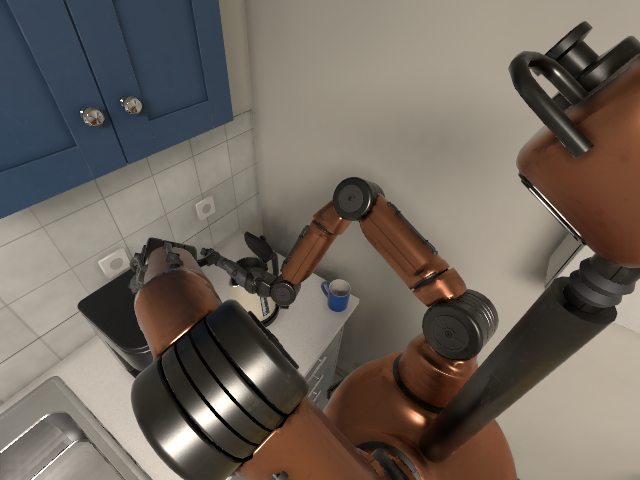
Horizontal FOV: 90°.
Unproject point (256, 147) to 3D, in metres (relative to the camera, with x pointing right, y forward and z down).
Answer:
(-0.257, 1.309, -0.375)

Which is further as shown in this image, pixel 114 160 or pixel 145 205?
pixel 145 205

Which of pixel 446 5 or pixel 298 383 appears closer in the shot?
pixel 298 383

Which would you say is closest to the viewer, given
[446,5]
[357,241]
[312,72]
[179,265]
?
[179,265]

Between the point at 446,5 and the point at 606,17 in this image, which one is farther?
the point at 446,5

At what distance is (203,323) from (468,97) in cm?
81.6

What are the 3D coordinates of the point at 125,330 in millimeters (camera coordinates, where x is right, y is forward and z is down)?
(-438, 727, 204)

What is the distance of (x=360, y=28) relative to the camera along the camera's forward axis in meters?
0.837

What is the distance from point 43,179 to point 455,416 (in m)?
0.759

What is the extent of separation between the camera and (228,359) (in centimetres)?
20.4

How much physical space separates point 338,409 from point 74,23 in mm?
798

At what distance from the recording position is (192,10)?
64.3 cm

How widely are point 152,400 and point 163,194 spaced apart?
95.1 centimetres

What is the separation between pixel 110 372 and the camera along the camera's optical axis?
38.09 inches

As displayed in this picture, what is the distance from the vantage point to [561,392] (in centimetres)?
111.2

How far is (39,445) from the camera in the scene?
35.01 inches

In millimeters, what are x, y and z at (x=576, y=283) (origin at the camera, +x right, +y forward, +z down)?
(215, 271, 36)

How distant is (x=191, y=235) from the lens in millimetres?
1206

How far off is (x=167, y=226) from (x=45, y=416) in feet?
2.002

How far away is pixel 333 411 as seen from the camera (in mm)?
637

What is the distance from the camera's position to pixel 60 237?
2.694 feet

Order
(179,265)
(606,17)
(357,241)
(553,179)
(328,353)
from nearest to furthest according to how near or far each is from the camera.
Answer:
(553,179), (179,265), (606,17), (357,241), (328,353)

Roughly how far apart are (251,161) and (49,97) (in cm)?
81.4
